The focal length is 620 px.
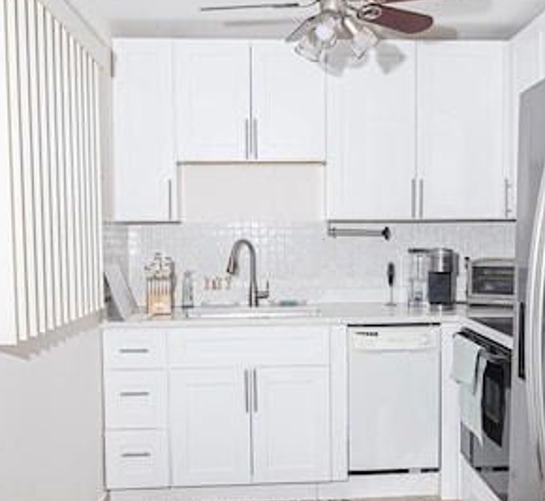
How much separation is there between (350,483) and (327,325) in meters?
0.83

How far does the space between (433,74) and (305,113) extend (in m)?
0.73

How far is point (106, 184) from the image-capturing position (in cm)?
319

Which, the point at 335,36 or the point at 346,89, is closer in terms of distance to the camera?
the point at 335,36

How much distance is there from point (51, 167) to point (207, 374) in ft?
4.52

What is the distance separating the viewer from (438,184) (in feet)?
11.5

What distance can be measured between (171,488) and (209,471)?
214 millimetres

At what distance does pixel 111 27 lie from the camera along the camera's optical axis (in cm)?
334

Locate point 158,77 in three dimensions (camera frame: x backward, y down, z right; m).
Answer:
(-3.29, -0.92, -0.62)

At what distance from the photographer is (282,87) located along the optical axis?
11.1 feet

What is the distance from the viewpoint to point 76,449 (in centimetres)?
258

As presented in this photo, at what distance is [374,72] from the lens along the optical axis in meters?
3.43

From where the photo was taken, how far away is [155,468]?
9.93 feet

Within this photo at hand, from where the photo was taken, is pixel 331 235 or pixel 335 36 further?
pixel 331 235

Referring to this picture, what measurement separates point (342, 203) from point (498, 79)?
1078mm

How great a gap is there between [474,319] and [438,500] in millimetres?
978

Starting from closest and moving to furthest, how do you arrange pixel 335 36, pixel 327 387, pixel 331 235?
pixel 335 36
pixel 327 387
pixel 331 235

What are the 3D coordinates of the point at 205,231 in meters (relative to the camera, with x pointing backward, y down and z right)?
(-3.67, -0.11, -0.41)

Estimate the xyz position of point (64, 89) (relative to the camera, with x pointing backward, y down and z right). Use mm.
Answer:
(-2276, -605, -785)

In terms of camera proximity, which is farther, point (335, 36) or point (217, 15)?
point (217, 15)

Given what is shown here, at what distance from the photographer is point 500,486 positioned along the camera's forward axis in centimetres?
257

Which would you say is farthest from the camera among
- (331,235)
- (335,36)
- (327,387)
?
(331,235)

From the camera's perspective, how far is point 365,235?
378 cm
